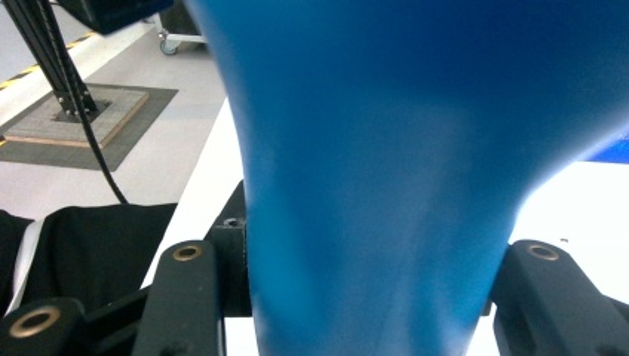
What's the range from the camera to the spot at x=594, y=180, in cm?

25.0 centimetres.

how far away is the blue bottle @ x=386, y=184 from the camera in this shot
(Unit: cm)
(Use 'not visible' if it's out of view.)

5.1 centimetres.

What's the additional depth of the spot at x=43, y=107 compared with the spot at x=362, y=174, in cm?

133.6 centimetres.

